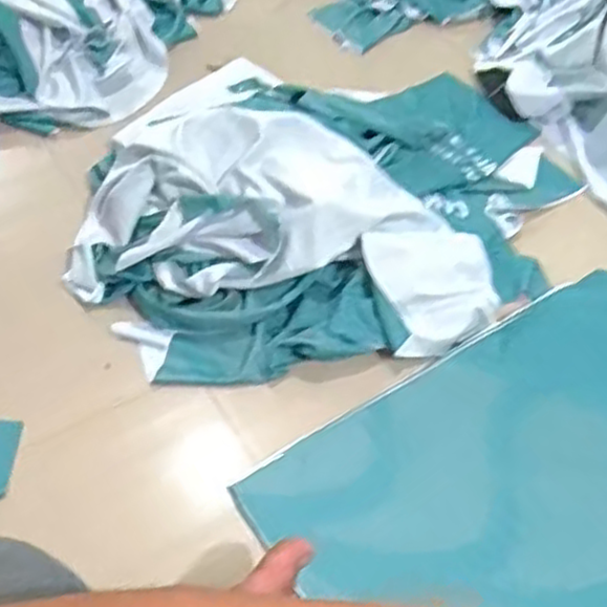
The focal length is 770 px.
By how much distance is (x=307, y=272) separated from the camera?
2.501 ft

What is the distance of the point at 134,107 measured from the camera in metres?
0.99

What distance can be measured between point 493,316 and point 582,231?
0.21 meters

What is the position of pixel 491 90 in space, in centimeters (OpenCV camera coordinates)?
(25.4, -28.8, 103.8)

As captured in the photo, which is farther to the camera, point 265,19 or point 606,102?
point 265,19

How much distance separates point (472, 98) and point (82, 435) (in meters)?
0.67

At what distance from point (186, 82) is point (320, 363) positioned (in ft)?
1.63

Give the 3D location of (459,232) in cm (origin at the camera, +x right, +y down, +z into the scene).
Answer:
(16.5, -7.5, 80.8)

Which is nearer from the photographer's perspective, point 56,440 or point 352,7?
point 56,440

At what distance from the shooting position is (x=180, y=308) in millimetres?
753

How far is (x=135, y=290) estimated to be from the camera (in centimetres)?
75.2

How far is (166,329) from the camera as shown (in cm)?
74.6

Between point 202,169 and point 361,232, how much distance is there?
17.6cm

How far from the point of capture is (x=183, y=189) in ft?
2.57

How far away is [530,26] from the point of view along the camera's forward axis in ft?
3.65

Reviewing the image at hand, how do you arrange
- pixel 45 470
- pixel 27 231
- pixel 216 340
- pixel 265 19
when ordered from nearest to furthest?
pixel 45 470
pixel 216 340
pixel 27 231
pixel 265 19

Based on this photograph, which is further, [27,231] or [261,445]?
[27,231]

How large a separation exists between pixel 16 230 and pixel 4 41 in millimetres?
257

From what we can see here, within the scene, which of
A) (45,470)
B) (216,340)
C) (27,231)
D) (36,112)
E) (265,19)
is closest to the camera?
(45,470)

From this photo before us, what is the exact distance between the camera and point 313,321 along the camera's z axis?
749 millimetres

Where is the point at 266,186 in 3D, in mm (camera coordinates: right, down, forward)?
(-38, -122, 796)

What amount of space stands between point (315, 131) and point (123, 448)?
1.200ft

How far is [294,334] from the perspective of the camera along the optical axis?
742mm
